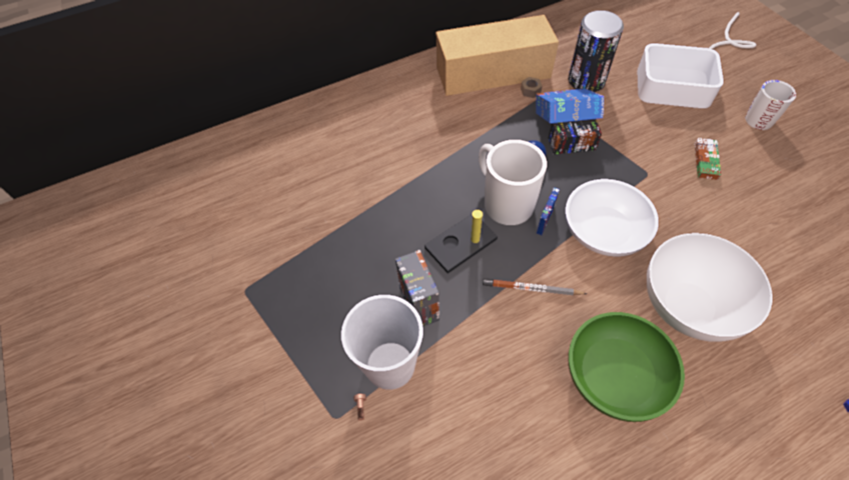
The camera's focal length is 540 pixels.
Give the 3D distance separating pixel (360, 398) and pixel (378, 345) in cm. approx. 7.3 centimetres
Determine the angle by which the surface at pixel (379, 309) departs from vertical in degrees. approx. 7 deg
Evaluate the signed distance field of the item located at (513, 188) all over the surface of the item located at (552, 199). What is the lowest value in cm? approx. 1.5 centimetres
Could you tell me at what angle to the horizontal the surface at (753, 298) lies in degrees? approx. 66 deg
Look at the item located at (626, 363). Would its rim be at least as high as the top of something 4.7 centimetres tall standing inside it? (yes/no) no
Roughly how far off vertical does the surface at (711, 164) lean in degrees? approx. 90 deg
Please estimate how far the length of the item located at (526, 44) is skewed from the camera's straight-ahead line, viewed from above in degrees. approx. 81 deg
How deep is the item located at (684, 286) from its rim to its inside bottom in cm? approx. 6.3 centimetres
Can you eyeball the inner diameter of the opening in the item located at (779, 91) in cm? approx. 4.4 centimetres
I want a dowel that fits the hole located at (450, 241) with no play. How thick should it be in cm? approx. 2.3 centimetres
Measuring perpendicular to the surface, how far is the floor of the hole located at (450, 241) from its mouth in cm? approx. 0.7 centimetres
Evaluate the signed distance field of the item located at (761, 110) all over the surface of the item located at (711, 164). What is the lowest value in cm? approx. 8.3 centimetres
